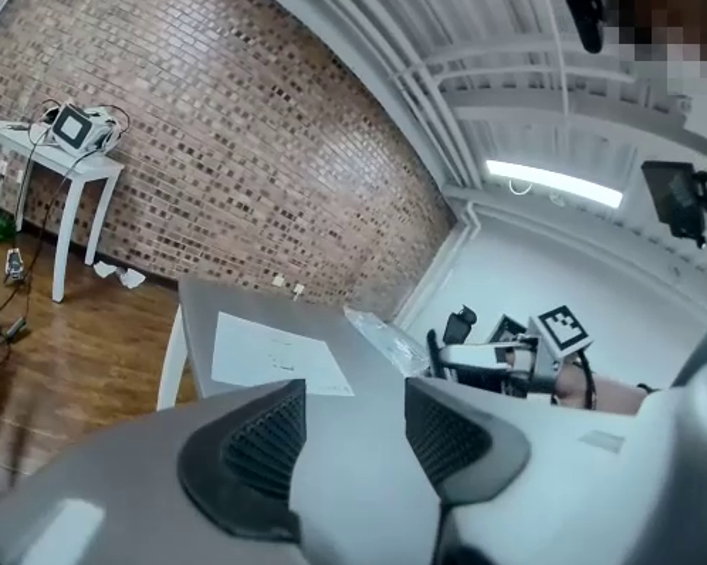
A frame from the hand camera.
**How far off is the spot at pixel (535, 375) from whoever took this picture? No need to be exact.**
7 in

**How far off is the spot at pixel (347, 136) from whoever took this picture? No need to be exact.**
68 in

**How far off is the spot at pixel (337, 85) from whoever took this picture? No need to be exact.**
56 in

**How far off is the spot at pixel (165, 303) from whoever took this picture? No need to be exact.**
51 in

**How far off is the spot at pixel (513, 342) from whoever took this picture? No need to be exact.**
8 in

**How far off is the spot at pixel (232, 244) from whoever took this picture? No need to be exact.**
64 in

